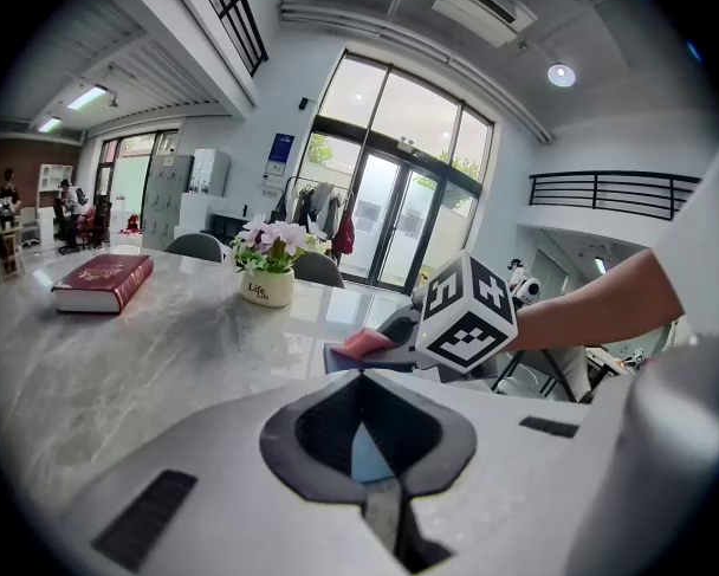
Depth reading at the spot at pixel column 415, row 178?

Judging by eye, the spot at pixel column 415, row 178 is 3.00 meters from the camera.

Find the real distance, not the image one, between the spot at pixel column 364, row 259 and the spot at pixel column 415, row 178.

Measured point to point, the spot at pixel column 364, row 259 and the spot at pixel column 415, row 178 are 1.88 meters apart.

Need depth of the spot at pixel column 321, row 212 from the camera.

The estimated depth of the spot at pixel column 321, row 212 from the camera is 2.40 meters.

distance camera the spot at pixel column 475, row 215

Judging by eye, the spot at pixel column 475, row 215 is 3.27 meters from the camera.

